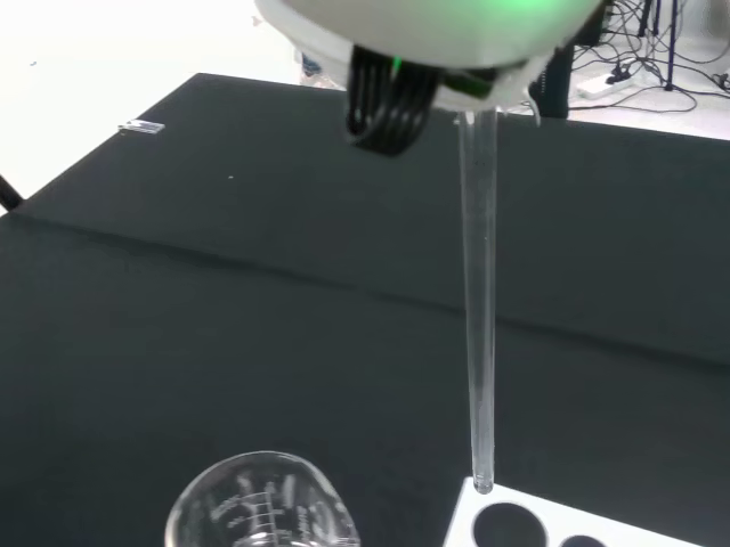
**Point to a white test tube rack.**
(536, 528)

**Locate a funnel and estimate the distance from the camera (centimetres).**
I don't see a funnel.

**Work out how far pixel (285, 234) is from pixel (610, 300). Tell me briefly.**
Estimated: 27.2 cm.

